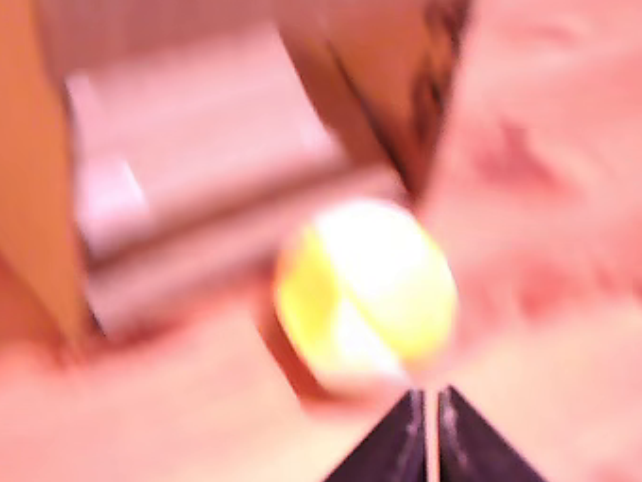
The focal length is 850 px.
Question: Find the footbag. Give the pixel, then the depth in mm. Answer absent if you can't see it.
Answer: (363, 297), 258 millimetres

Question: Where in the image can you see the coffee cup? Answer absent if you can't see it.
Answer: absent

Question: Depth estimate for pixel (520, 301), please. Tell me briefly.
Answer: The camera is 319 millimetres from pixel (520, 301).

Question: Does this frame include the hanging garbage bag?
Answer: no

